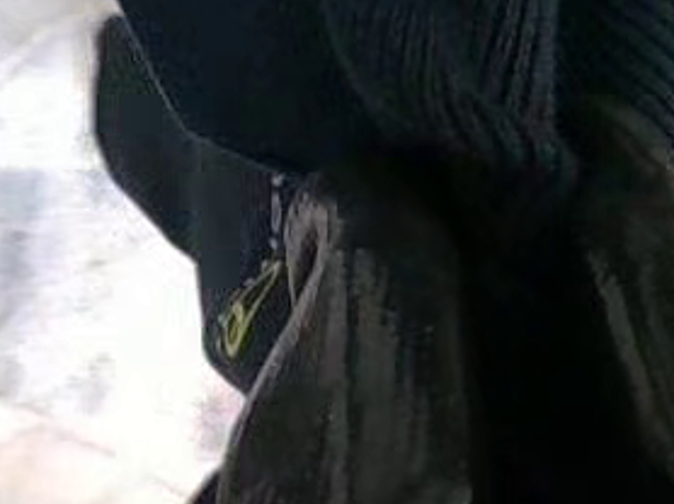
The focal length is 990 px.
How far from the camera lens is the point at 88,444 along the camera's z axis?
2.656ft

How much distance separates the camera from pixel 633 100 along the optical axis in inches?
3.18

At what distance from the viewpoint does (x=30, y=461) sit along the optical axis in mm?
804

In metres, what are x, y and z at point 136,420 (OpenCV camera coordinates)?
(-0.165, 0.140, 0.811)

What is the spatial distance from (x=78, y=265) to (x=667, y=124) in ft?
2.375

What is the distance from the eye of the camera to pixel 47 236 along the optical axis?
758mm

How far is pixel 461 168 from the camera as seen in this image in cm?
7.0

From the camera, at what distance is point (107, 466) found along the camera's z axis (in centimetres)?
81.7

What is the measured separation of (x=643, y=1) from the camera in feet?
0.262

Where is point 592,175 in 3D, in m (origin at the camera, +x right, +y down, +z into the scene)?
(0.019, -0.006, 0.070)

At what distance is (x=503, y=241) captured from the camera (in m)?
0.070

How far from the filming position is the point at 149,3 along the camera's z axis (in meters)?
0.100

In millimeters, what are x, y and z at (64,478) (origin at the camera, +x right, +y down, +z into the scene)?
(-225, 189, 813)
